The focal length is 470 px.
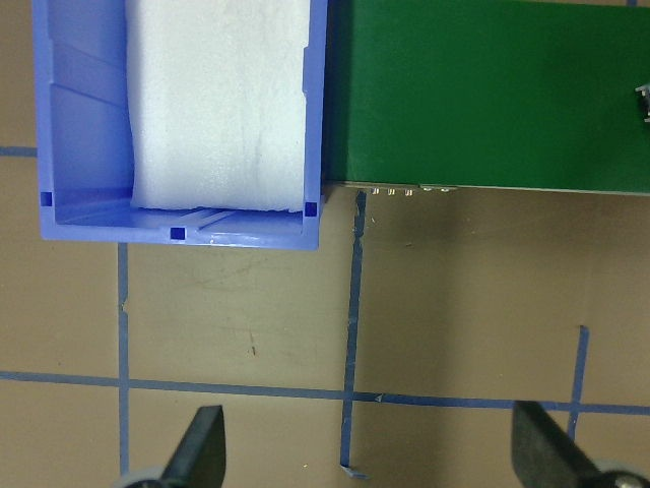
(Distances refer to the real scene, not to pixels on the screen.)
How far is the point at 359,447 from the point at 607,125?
0.391 metres

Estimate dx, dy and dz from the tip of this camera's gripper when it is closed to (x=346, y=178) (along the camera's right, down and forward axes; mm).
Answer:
(3, -114, 231)

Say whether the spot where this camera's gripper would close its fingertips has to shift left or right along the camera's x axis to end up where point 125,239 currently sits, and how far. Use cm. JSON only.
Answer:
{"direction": "left", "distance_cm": 15.6}

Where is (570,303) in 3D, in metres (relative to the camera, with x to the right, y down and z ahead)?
(0.248, 0.059, 0.481)

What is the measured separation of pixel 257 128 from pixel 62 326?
0.971 feet

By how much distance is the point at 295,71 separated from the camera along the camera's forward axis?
42.0 centimetres

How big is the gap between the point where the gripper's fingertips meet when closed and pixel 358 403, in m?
0.358

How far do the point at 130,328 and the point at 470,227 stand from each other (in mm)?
366

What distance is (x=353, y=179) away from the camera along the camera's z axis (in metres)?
0.392

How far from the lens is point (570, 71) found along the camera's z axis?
37.8 centimetres

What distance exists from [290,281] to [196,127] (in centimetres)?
17.4

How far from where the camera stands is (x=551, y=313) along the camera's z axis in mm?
483

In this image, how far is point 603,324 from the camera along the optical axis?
483mm

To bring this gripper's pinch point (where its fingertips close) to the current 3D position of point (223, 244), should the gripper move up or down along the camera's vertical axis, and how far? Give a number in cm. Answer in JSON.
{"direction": "up", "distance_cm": 5.8}

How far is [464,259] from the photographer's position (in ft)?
1.562

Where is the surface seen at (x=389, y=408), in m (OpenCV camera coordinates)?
(0.066, 0.172, 0.500)

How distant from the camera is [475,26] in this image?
0.374m

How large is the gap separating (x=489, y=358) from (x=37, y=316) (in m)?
0.475

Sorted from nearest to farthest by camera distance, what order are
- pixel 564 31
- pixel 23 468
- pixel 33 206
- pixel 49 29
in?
pixel 49 29
pixel 564 31
pixel 33 206
pixel 23 468

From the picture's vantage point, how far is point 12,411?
0.510 meters

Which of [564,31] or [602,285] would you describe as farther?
[602,285]

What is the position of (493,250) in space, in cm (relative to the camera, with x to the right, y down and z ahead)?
(16.6, 0.5, 47.4)

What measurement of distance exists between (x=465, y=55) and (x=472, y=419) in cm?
36.1

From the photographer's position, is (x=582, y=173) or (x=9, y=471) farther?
(x=9, y=471)

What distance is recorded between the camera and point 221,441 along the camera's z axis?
143mm

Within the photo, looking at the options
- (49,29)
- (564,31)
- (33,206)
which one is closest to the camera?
(49,29)

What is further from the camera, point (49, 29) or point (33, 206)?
point (33, 206)
